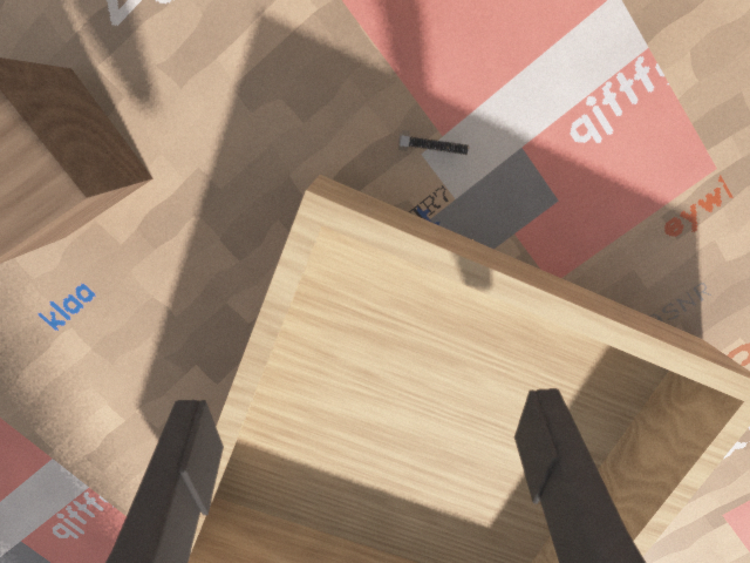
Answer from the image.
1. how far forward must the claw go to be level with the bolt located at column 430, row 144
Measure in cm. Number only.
6.5
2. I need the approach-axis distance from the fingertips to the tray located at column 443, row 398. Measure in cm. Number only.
3.7
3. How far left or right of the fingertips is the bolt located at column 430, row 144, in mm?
19 to the right
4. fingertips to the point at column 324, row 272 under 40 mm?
nope
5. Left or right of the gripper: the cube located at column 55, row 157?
left
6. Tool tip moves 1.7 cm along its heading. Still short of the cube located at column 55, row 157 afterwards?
yep
